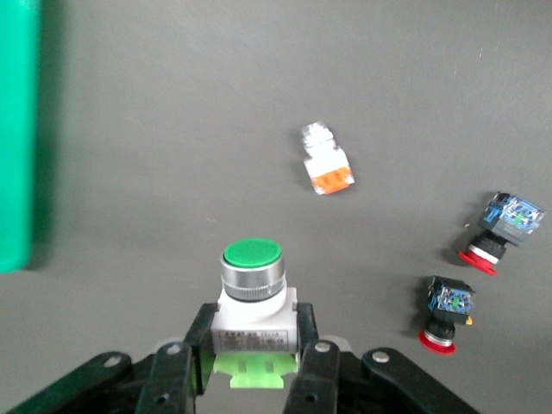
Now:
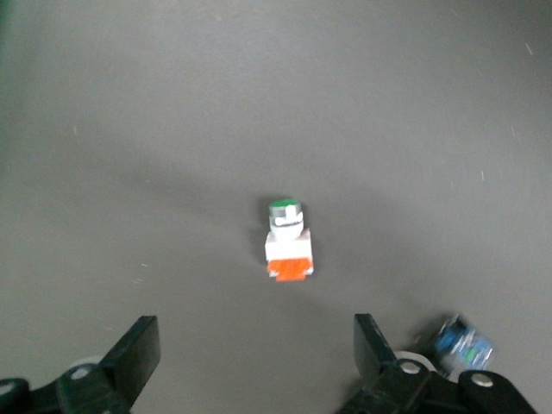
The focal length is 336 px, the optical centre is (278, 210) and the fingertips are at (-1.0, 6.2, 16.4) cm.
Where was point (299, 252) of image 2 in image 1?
[337, 165]
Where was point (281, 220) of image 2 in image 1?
[312, 138]
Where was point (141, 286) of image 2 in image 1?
[212, 241]
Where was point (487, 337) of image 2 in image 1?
[531, 202]
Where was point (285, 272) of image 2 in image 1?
[330, 186]
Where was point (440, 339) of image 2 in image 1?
[487, 215]
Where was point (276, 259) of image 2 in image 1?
[319, 175]
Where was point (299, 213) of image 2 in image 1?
[328, 130]
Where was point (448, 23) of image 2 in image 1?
out of view
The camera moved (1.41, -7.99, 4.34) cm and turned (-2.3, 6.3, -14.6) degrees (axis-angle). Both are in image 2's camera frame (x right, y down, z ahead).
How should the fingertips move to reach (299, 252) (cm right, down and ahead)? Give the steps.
Match in image 1: (337, 165)
Lens distortion: small
With the camera's turn undone = (337, 165) rotated by (2.3, -6.3, 14.6) degrees = (311, 164)
Parallax in y = 164 − 252 = -88 px
Pixels from centre = 164 − 210 = -46 px
Depth = (focal length × move down − pixels from centre × move ahead) / parallax = (336 × (-7.99) − (-46) × 4.34) / (-88) = (-2684.64 − (-199.64)) / (-88) = -2485 / (-88) = 28.2 cm
Right of the camera = (x − centre x) × depth / focal length = (299 − 278) × 28.2 / 336 = 1.8 cm
Down from the camera = (y − centre y) × depth / focal length = (252 − 210) × 28.2 / 336 = 3.5 cm
From the fingertips = (right, down, depth) − fingertips = (1.8, 3.5, 28.2) − (-1.0, 6.2, 16.4) = (2.8, -2.7, 11.8) cm
Is that point where the fingertips would close? no
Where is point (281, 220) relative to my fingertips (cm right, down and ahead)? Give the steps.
Match in image 1: (312, 138)
Lens distortion: small
With the camera's turn undone = (312, 138) rotated by (2.3, -6.3, 14.6) degrees = (294, 131)
Parallax in y = 131 − 220 = -89 px
Pixels from centre = 131 − 210 = -79 px
Depth = (focal length × move down − pixels from centre × move ahead) / parallax = (336 × (-7.99) − (-79) × 4.34) / (-89) = (-2684.64 − (-342.86)) / (-89) = -2341.78 / (-89) = 26.3 cm
Right of the camera = (x − centre x) × depth / focal length = (281 − 278) × 26.3 / 336 = 0.2 cm
Down from the camera = (y − centre y) × depth / focal length = (220 − 210) × 26.3 / 336 = 0.8 cm
From the fingertips = (right, down, depth) − fingertips = (0.2, 0.8, 26.3) − (-1.0, 6.2, 16.4) = (1.2, -5.4, 9.9) cm
Is that point where the fingertips would close? no
